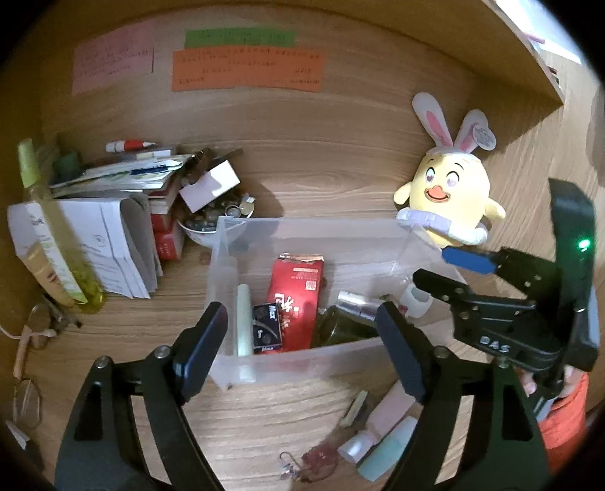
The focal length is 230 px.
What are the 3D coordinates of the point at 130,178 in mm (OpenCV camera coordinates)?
(-173, -66, 181)

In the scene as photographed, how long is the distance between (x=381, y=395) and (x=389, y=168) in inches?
14.62

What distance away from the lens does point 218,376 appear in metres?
0.145

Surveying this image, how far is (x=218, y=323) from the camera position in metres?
0.098

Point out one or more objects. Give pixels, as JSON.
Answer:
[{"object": "clear bin", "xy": [303, 357]}]

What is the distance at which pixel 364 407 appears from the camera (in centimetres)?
15.4

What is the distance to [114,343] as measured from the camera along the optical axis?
0.578 ft

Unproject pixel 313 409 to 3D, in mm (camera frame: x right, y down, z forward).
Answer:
(10, 147, 169)

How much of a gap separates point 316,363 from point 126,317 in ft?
0.731

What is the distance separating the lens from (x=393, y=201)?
0.448 m

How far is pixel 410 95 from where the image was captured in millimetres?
309

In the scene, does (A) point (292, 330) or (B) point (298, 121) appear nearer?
(A) point (292, 330)

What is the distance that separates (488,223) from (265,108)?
1.446 ft

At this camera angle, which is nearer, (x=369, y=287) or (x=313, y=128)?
(x=369, y=287)

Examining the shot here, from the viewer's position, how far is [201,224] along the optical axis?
0.270m

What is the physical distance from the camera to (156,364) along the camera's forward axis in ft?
0.206

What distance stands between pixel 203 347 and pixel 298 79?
33.1 centimetres

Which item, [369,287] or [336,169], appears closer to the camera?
[369,287]
